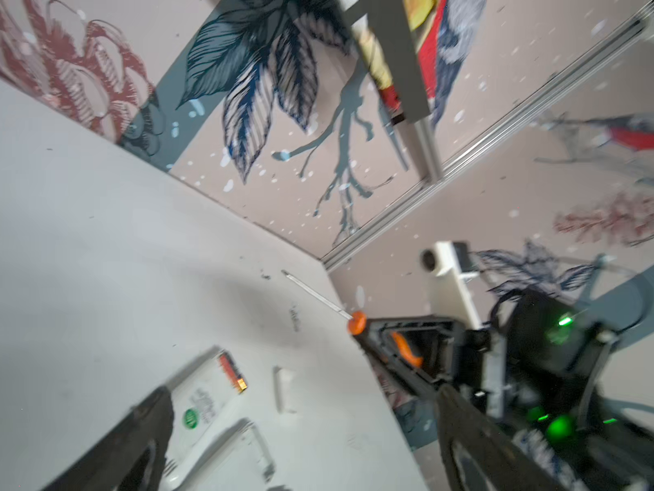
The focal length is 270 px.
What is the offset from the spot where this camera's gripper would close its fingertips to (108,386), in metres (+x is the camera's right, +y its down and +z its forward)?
(-0.163, 0.055, 0.110)

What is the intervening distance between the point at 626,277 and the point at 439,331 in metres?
0.597

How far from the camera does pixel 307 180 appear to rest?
2.150ft

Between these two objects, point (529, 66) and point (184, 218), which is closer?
point (184, 218)

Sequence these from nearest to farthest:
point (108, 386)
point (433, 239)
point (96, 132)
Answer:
point (108, 386)
point (96, 132)
point (433, 239)

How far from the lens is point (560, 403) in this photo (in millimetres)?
267

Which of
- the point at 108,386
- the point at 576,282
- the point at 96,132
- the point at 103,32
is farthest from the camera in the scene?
the point at 576,282

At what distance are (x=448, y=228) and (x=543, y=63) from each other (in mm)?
419

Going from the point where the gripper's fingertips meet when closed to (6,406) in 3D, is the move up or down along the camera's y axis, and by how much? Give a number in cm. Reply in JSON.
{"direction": "down", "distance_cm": 4.4}

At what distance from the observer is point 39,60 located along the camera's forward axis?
29.8cm

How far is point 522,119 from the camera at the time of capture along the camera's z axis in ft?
2.543

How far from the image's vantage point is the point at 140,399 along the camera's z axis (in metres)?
0.219

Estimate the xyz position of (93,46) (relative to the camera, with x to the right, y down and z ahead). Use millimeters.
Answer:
(-295, -235, 315)

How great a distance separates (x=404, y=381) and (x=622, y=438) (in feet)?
0.579

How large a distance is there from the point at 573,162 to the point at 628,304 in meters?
0.307

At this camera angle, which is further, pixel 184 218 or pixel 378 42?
pixel 184 218

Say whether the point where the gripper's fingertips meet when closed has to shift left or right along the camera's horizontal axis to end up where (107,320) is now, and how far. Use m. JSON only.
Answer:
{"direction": "left", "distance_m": 0.186}

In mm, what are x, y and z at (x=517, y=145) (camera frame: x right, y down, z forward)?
(494, -245, 769)

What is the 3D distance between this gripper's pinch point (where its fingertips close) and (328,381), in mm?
441

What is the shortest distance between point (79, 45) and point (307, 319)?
20.61 inches

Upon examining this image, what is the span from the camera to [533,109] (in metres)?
0.768

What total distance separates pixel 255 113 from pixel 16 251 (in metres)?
0.382

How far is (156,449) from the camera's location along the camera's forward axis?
8.1 centimetres

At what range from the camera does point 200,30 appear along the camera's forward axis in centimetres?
36.1

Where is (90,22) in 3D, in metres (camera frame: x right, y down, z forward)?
(-0.287, -0.252, 0.301)

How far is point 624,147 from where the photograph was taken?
2.166 ft
